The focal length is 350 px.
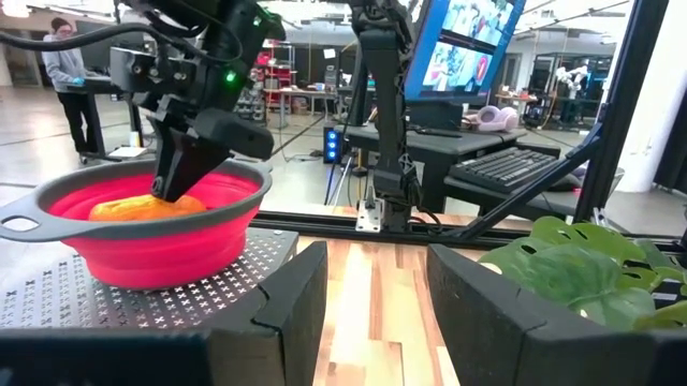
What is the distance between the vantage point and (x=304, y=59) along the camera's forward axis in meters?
4.795

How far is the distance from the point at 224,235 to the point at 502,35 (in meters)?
1.315

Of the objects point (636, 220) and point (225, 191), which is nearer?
point (225, 191)

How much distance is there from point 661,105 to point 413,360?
4343 millimetres

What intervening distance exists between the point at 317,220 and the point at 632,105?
606 millimetres

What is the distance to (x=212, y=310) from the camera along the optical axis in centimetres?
28.4

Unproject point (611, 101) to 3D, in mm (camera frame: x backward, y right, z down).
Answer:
(-577, 444, -159)

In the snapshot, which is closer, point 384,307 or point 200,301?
point 200,301

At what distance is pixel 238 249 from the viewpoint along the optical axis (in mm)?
343

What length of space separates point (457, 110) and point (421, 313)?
0.872m

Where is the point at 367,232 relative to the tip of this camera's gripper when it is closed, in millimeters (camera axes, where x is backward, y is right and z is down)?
(-600, 33, 54)

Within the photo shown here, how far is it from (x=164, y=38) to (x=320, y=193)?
3.043 meters

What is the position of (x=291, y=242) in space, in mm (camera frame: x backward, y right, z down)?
(-402, -64, 54)

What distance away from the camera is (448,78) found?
1.076m

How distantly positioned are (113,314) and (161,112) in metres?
0.190

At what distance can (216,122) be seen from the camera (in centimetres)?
27.9

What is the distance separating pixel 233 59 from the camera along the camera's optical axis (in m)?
0.323

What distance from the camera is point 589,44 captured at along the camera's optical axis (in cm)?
452.0

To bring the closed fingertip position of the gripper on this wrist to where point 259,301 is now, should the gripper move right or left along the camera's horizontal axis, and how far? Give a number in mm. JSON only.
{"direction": "left", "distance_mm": 27}

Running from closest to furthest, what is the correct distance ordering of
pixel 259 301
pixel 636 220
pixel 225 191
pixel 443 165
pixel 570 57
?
1. pixel 259 301
2. pixel 225 191
3. pixel 443 165
4. pixel 636 220
5. pixel 570 57

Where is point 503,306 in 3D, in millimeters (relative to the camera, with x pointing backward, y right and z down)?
(-66, 30, 21)

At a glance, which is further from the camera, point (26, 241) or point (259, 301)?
point (26, 241)

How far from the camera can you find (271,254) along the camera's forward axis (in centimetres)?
37.4

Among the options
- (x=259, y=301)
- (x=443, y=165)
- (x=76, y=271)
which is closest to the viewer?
(x=259, y=301)

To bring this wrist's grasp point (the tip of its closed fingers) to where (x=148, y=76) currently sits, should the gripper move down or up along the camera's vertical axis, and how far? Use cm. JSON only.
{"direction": "up", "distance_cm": 11.8}

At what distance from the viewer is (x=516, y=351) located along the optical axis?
0.198 feet

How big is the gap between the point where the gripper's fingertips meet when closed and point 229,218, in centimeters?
20.5
